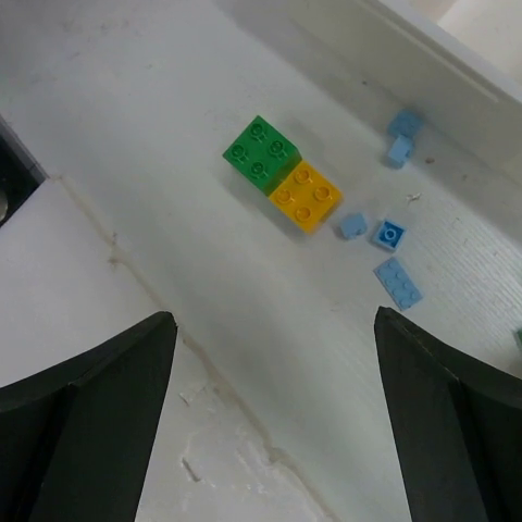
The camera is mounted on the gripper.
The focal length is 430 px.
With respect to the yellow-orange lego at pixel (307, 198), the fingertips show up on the left side of the frame.
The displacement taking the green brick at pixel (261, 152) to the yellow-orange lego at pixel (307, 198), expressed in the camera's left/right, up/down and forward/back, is 26 millimeters right, 24 millimeters down and 11 millimeters forward.
